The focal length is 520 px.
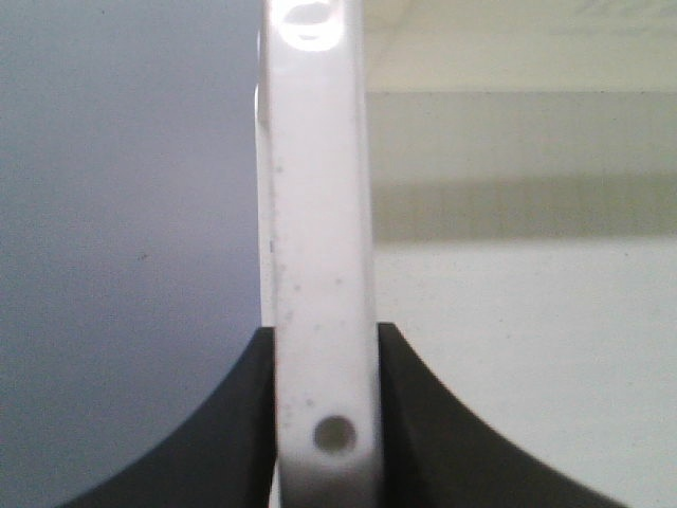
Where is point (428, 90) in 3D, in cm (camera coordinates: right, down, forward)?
(6.0, -8.3, 30.1)

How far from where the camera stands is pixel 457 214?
30.4 centimetres

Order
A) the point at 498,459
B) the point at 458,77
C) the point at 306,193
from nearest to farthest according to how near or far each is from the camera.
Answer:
the point at 498,459
the point at 306,193
the point at 458,77

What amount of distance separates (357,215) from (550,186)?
0.259 m

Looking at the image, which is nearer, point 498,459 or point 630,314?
point 498,459

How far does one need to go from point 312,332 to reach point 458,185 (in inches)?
9.27

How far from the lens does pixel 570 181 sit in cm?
31.7

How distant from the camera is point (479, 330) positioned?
291 mm

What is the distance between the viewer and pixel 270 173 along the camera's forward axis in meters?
0.091

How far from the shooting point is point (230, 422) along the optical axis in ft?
0.257

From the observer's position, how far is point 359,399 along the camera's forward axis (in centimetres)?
8.3

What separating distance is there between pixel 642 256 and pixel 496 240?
94 mm

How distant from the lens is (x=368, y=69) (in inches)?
10.45

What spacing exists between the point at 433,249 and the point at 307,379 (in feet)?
0.751

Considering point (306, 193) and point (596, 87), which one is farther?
point (596, 87)

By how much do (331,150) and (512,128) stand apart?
0.257 meters

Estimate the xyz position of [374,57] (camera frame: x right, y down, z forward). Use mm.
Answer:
(23, -81, 240)

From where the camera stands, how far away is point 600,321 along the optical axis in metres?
0.292

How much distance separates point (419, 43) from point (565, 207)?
0.151 meters

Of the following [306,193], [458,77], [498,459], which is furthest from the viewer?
[458,77]

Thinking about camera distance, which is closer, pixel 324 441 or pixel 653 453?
pixel 324 441

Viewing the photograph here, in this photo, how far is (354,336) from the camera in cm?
8.6

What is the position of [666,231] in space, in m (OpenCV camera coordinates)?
(0.207, -0.002, 0.320)
